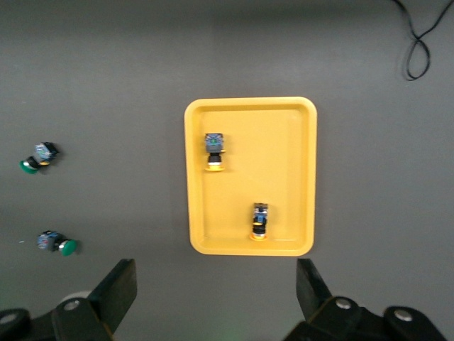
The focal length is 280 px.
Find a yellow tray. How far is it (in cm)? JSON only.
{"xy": [284, 164], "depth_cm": 58.5}
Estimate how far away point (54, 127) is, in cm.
62.6
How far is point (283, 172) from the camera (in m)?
0.588
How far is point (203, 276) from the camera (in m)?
0.648
